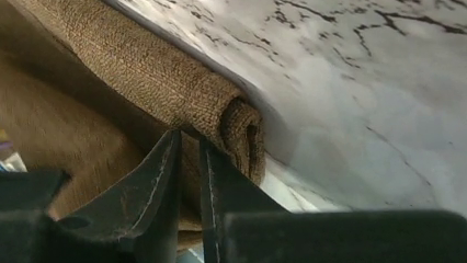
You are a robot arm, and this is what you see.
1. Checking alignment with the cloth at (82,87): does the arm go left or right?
Left.
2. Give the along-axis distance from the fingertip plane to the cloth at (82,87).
1.5 in.
